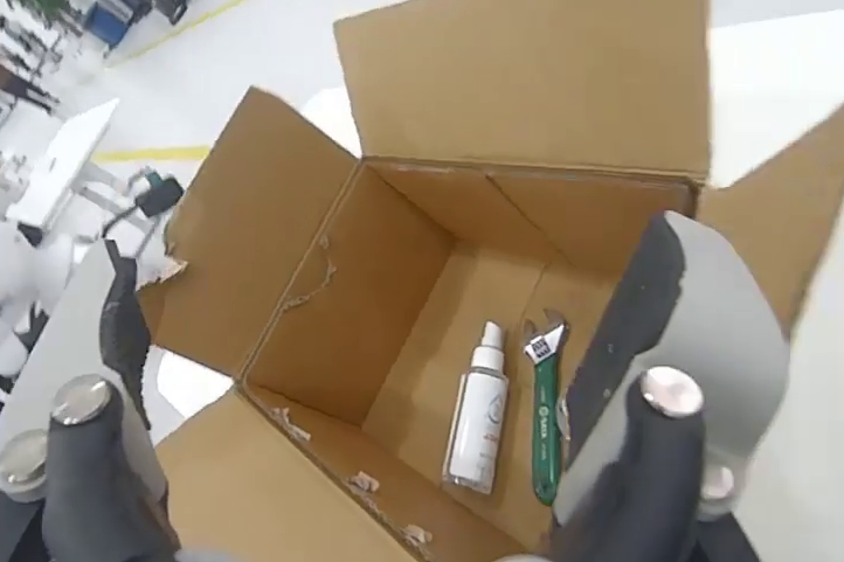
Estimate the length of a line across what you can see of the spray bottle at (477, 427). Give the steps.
Physical size ≈ 13.8 cm
Edge pixels: (466, 487), (497, 324)
Size in the image = sqrt((497 - 466)^2 + (487 - 324)^2) = 166 px
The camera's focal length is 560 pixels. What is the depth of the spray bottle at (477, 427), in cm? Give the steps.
Distance = focal length * physical size / size in the image = 560 * 13.8 / 166 = 46.6 cm
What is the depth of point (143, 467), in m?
0.08
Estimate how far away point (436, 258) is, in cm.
58.7
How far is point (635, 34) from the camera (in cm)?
28.4
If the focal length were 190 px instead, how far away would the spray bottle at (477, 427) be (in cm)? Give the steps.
Distance = focal length * physical size / size in the image = 190 * 13.8 / 166 = 15.8 cm
